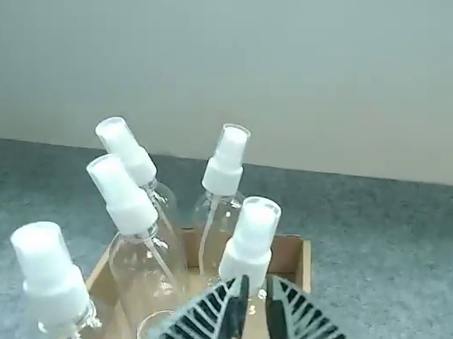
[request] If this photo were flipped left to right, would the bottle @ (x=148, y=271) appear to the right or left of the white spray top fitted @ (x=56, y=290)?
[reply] left
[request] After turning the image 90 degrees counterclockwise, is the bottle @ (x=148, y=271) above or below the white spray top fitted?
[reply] above
